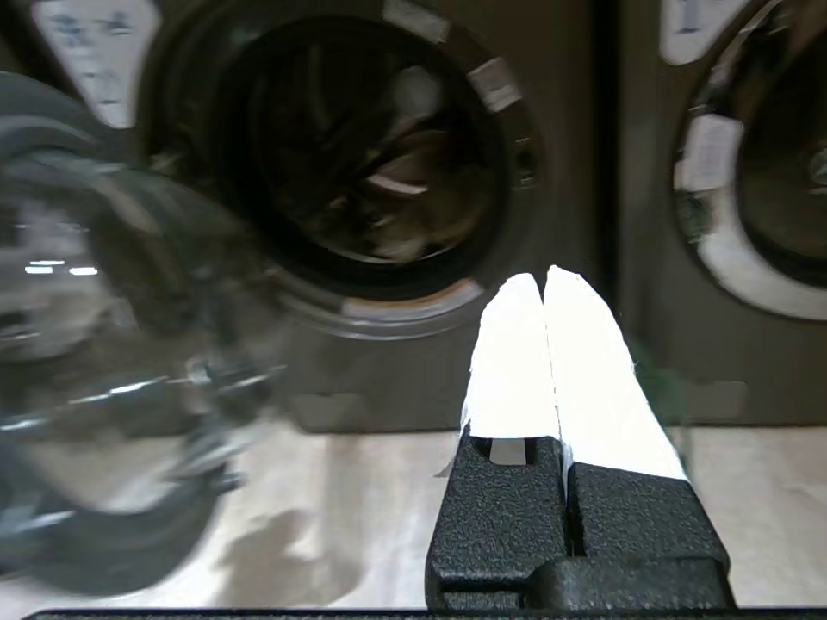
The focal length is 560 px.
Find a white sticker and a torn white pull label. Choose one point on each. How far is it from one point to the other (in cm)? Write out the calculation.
White sticker: at (97, 31), depth ≈ 63.6 cm
Torn white pull label: at (713, 139), depth ≈ 66.4 cm
Gap across the image ≈ 72.9 cm
Depth gap = 66.4 − 63.6 = 2.8 cm
Straight-line distance = √(gap across the image² + depth gap²) = √(72.9² + 2.8²) = 73.0 cm
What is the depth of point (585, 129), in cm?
72.8
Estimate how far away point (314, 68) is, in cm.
67.4
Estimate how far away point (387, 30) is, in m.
0.632
